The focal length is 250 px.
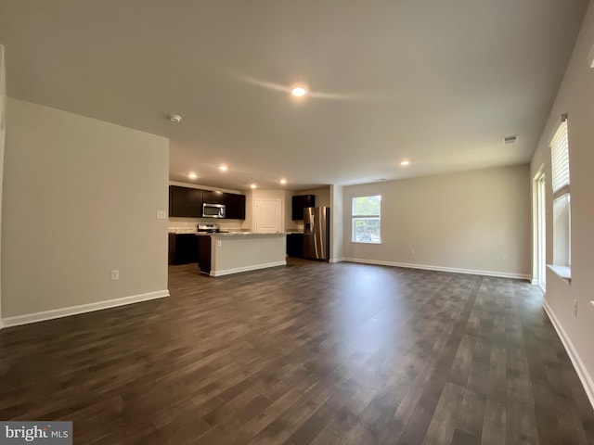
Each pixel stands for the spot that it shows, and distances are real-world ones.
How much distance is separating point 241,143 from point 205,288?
8.25ft

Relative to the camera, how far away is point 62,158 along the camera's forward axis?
9.81 ft

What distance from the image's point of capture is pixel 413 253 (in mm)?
6688

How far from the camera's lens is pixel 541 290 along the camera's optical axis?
432 centimetres

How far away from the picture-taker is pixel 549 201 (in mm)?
3143

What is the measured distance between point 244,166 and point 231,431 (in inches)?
191

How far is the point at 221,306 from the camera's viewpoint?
3410mm

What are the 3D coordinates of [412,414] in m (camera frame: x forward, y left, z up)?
(1.46, -0.67, -1.12)

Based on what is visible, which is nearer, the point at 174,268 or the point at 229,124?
the point at 229,124

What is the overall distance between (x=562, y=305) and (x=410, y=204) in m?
4.48

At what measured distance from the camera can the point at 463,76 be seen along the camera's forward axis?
2201 mm

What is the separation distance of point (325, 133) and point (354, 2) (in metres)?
2.06

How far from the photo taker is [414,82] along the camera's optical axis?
90.7 inches

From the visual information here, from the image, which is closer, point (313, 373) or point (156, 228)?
point (313, 373)

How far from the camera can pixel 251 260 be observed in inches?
242

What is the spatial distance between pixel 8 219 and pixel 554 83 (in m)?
5.54

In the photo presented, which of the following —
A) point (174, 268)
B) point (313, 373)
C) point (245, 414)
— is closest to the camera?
point (245, 414)

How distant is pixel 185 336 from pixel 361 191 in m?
6.49

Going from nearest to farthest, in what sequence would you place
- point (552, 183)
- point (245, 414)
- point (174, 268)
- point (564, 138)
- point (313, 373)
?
point (245, 414) → point (313, 373) → point (564, 138) → point (552, 183) → point (174, 268)

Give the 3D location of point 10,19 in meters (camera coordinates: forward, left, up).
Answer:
(1.63, 1.84, 1.31)

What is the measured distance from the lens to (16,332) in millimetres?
2531

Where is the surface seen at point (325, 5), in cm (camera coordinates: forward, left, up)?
(150, -17, 130)
